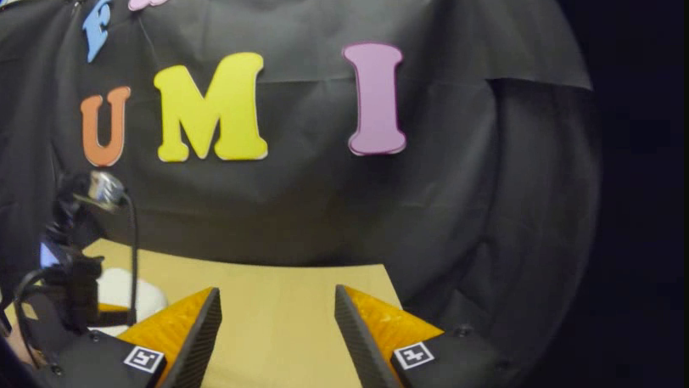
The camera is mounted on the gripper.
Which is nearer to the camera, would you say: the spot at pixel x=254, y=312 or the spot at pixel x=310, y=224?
The spot at pixel x=254, y=312.
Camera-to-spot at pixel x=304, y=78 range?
656 millimetres.
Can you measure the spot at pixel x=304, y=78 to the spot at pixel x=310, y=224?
449 millimetres.
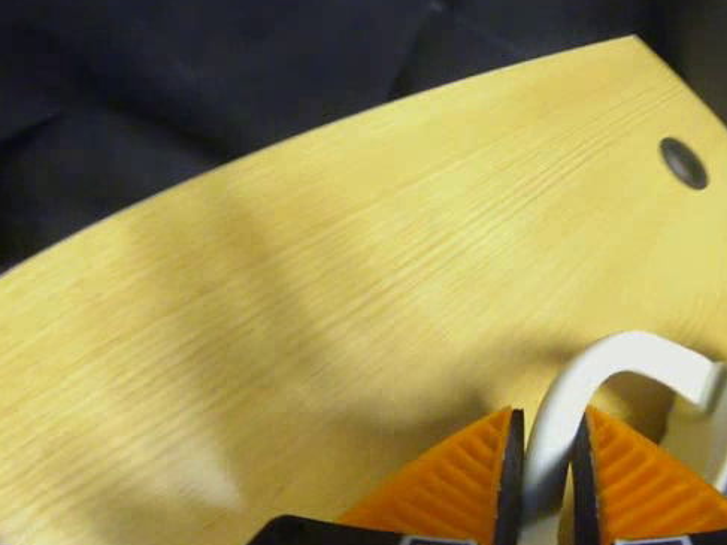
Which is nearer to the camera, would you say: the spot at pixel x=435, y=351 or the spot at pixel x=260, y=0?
The spot at pixel x=435, y=351.
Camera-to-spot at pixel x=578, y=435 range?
122 millimetres.
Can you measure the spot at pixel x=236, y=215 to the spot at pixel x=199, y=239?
21 millimetres.
